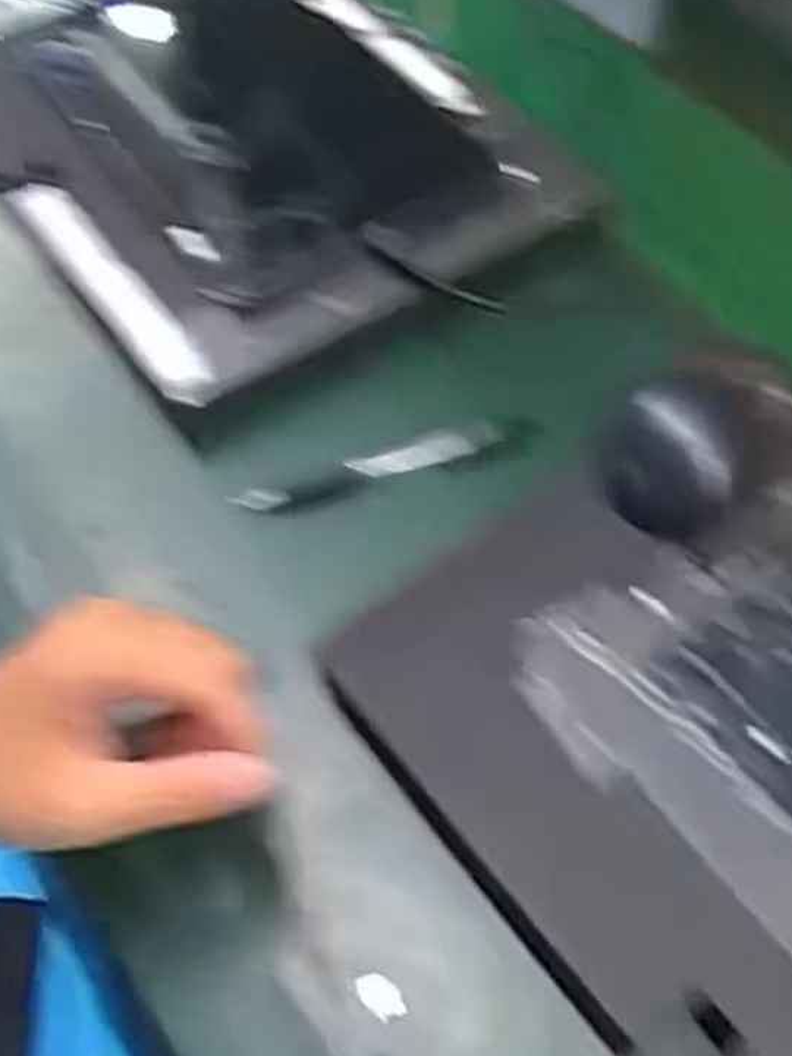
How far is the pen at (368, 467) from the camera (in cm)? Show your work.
Edges: (236, 505), (540, 425)
True size across the line of sight: about 14.5 cm
Apparent size = sqrt((540 - 236)^2 + (505 - 425)^2) = 314 px
Focal length: about 1110 px
Distance from the camera = focal length * true size / apparent size = 1110 * 14.5 / 314 = 51.3 cm
